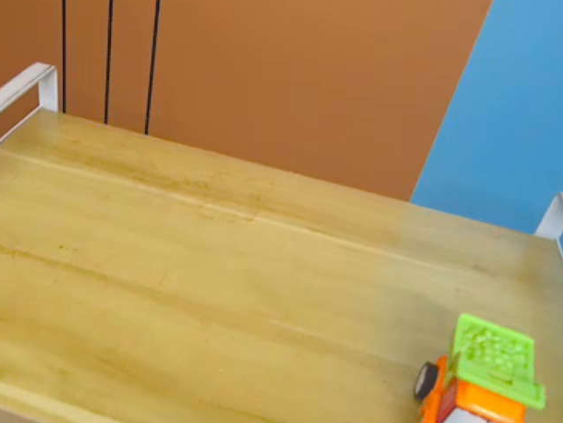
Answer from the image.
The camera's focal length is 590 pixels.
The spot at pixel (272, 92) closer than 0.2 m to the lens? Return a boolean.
False

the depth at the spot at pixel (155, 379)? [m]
The spot at pixel (155, 379) sits about 0.196 m away.

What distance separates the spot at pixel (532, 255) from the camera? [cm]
Estimated at 32.3 cm.

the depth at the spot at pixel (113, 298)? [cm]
That's 22.4 cm.

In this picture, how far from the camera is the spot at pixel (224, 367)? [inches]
About 8.3 in from the camera.

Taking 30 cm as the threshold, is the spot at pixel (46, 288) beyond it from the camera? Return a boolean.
False

